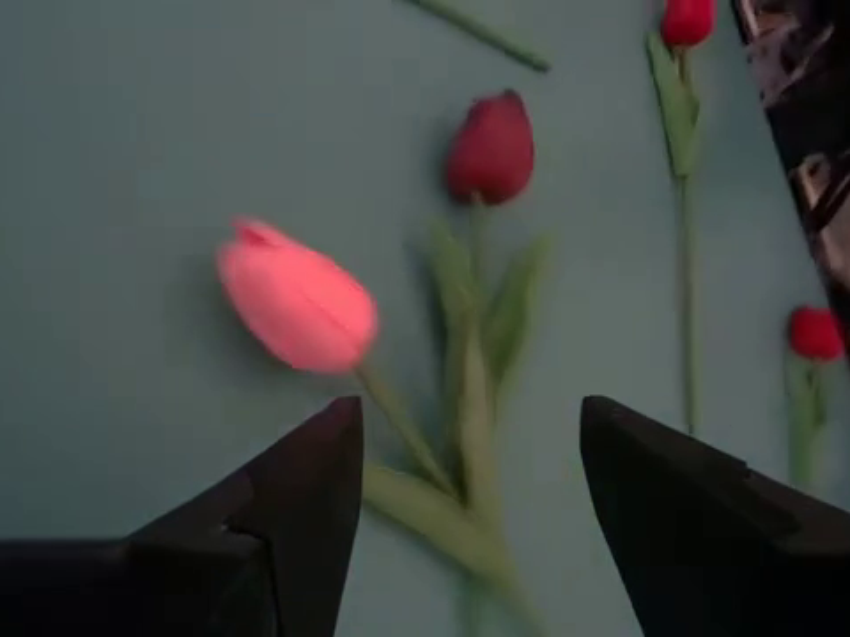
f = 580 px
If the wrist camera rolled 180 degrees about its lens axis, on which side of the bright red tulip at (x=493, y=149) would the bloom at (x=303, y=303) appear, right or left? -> right
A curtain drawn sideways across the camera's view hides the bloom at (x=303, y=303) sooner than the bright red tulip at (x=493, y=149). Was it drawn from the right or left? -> left
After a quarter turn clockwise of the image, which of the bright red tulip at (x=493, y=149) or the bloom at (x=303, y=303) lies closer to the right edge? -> the bright red tulip
